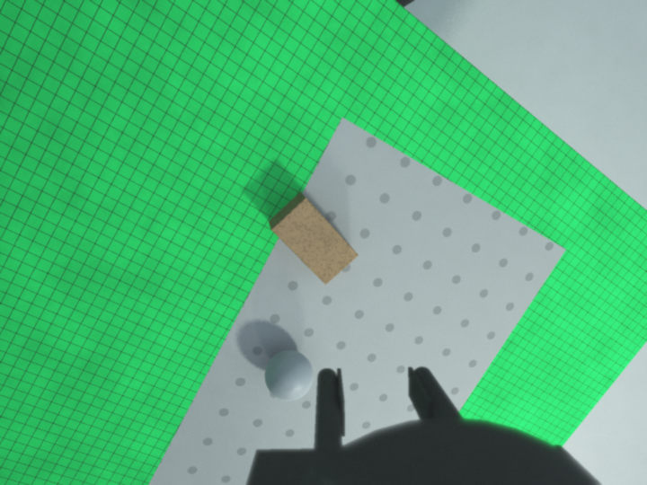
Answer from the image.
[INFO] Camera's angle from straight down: 20°
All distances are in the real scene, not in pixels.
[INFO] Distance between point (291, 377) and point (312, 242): 6 inches
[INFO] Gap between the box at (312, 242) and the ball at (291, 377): 4 inches
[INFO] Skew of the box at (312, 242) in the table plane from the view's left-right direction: 49°
